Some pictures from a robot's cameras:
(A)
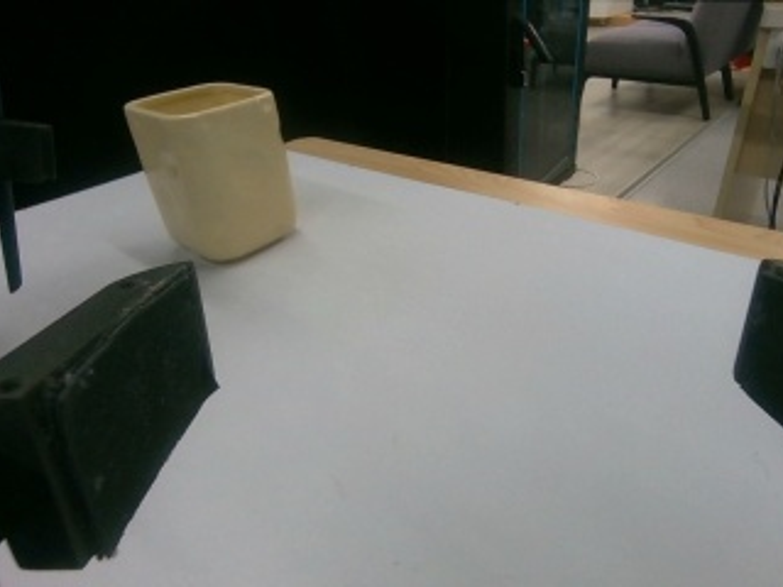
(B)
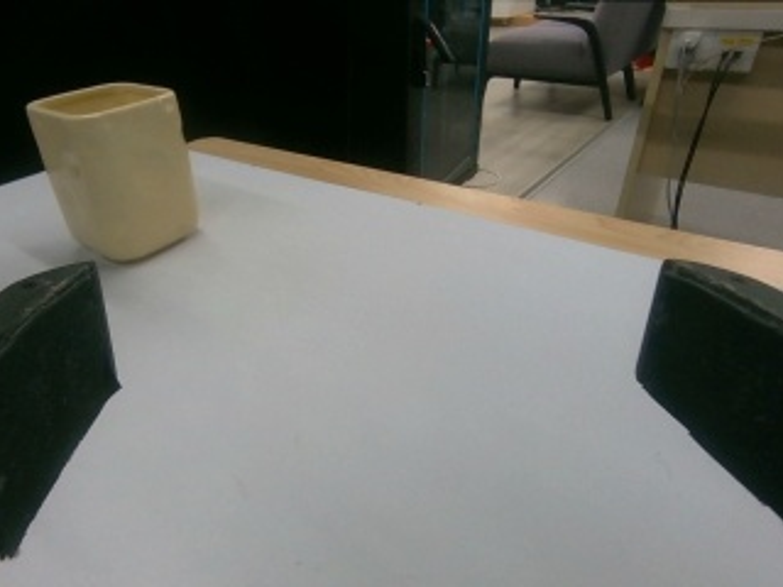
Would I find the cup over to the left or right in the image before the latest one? left
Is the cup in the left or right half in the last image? left
